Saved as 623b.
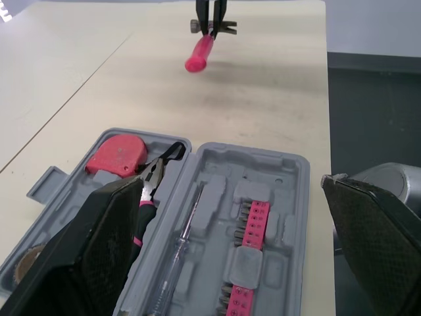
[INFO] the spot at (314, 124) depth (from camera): 32 cm
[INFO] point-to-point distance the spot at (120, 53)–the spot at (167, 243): 40 cm
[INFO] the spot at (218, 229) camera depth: 23 cm
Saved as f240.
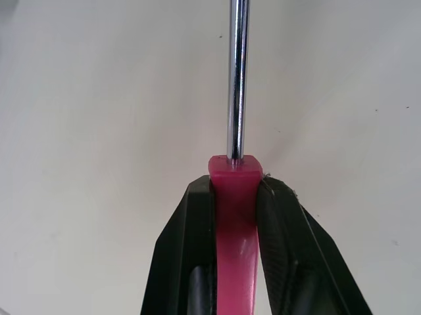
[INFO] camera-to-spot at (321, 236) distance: 7 cm
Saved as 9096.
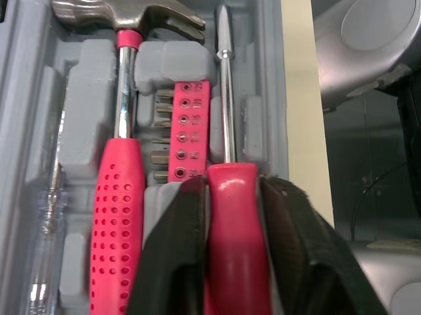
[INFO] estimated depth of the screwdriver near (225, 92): 11 cm
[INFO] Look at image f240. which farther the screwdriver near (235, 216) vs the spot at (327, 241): The screwdriver near (235, 216)
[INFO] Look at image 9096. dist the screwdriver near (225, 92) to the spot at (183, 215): 6 cm
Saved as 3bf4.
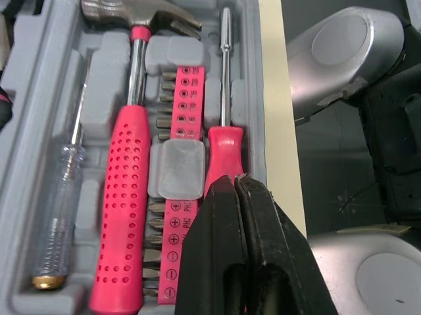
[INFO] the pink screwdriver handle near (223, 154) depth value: 12 cm
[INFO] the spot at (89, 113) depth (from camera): 12 cm
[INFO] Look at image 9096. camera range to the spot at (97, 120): 11 cm
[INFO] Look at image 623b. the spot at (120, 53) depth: 48 cm
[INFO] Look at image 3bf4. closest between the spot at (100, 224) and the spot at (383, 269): The spot at (100, 224)
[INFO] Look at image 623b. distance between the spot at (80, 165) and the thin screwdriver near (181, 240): 15 cm
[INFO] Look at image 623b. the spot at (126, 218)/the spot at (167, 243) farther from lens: The spot at (167, 243)
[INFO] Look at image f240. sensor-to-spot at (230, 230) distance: 9 cm
